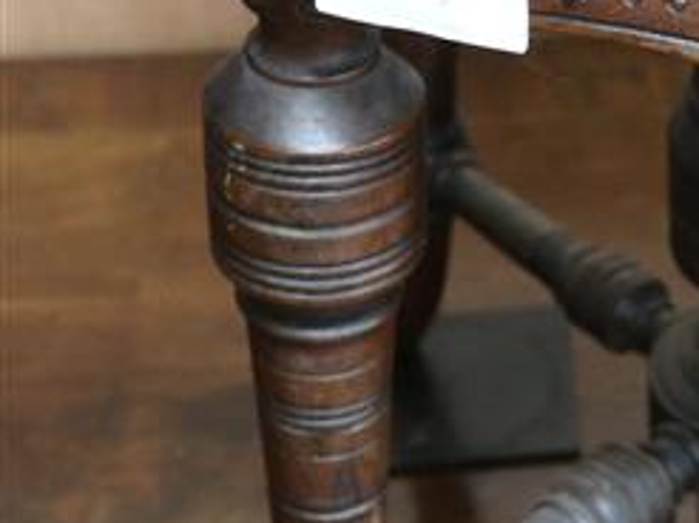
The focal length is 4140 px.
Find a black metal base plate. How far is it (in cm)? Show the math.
Location: (487, 393)
Edges: (393, 436), (569, 353)
Apparent size = √((569 - 393)² + (436 - 353)²) = 195 px
Actual size ≈ 7.7 cm
Distance = focal length · actual size / apparent size = 4140 · 7.7 / 195 = 163.5 cm
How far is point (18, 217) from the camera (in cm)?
176.2
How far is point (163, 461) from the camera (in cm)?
161.2
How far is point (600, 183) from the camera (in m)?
1.795
